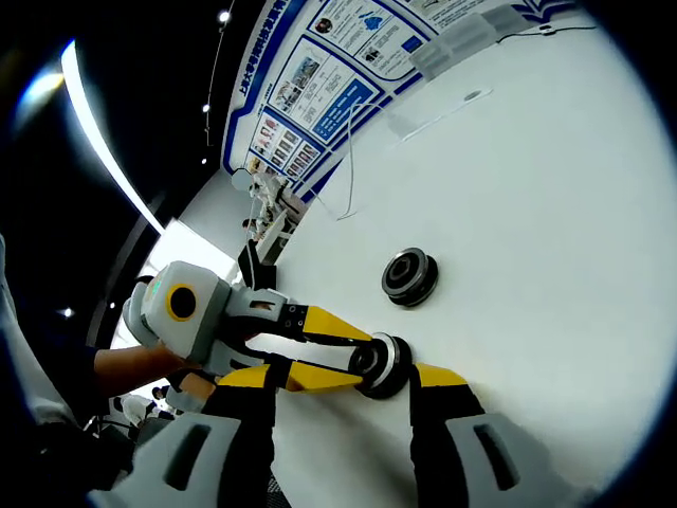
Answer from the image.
1. Tell me the distance from the viewpoint to point column 300, row 387. Report lengths in feet. Number only.
0.4
2. In this photo, does point column 332, row 297 lie less than 0.4 feet from the point the shot was taken from?
no
3. Find the depth of point column 315, row 146. Report lengths in feet. Number only.
8.5
4. Is the gap between the camera and point column 311, row 439 smaller than 0.2 feet?
no
5. How far is point column 211, row 145 from me, looking through this camera in feet? Number only.
10.0
6. distance from camera to point column 216, row 256 in feet? Number only.
12.3
